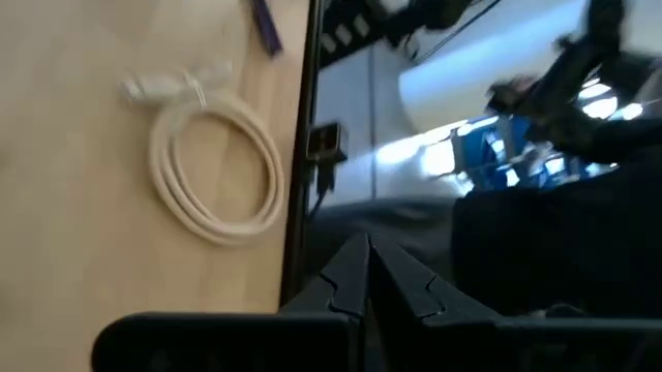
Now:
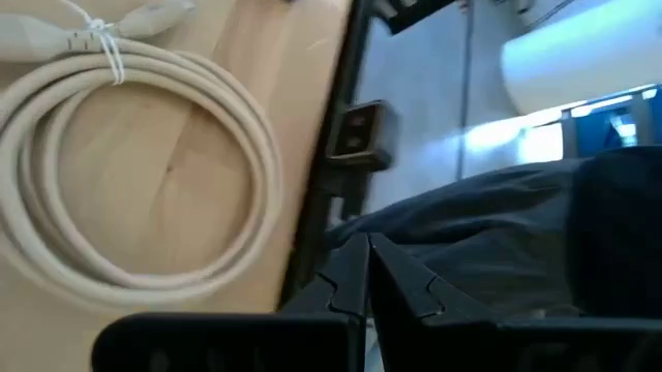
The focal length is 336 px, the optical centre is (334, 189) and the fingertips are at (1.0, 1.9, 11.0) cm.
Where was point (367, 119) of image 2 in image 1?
[330, 132]
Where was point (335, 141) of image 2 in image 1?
[307, 148]
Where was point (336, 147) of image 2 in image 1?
[308, 152]
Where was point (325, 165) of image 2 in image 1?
[302, 164]
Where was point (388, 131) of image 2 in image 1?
[344, 140]
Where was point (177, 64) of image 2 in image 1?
[229, 101]
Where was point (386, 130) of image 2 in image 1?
[343, 139]
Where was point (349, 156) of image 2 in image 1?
[318, 157]
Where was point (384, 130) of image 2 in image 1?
[342, 139]
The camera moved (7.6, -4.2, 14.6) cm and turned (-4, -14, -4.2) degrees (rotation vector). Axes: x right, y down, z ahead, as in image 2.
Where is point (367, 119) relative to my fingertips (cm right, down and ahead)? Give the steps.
In image 1: (330, 132)
Lens distortion: small
Without the rotation = (330, 132) rotated by (4, 14, 4.2) degrees = (419, 108)
Disparity in x = 419 - 367 = 52 px
Pixels from centre = 419 - 334 = 85 px
Depth = (focal length * move right - pixels from centre * move ahead) / disparity = (336 * 7.6 - 85 * 14.6) / 52 = (2553.6 - 1241) / 52 = 1312.6 / 52 = 25.2 cm
Right of the camera = (x - centre x) * depth / focal length = (367 - 334) * 25.2 / 336 = 2.5 cm
Down from the camera = (y - centre y) * depth / focal length = (119 - 189) * 25.2 / 336 = -5.2 cm
From the fingertips = (right, down, depth) - fingertips = (2.5, -5.2, 25.2) - (1.0, 1.9, 11.0) = (1.5, -7.1, 14.2) cm
Would closing now pinch that exact spot? no
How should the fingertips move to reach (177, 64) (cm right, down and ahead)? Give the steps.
In image 1: (229, 101)
Lens distortion: small
Without the rotation = (229, 101) rotated by (4, 14, 4.2) degrees = (320, 75)
Disparity in x = 320 - 177 = 143 px
Pixels from centre = 320 - 334 = -14 px
Depth = (focal length * move right - pixels from centre * move ahead) / disparity = (336 * 7.6 - (-14) * 14.6) / 143 = (2553.6 - (-204.4)) / 143 = 2758 / 143 = 19.3 cm
Right of the camera = (x - centre x) * depth / focal length = (177 - 334) * 19.3 / 336 = -9.0 cm
Down from the camera = (y - centre y) * depth / focal length = (64 - 189) * 19.3 / 336 = -7.2 cm
From the fingertips = (right, down, depth) - fingertips = (-9.0, -7.2, 19.3) - (1.0, 1.9, 11.0) = (-10.0, -9.1, 8.3) cm
Would closing now pinch that exact spot? no
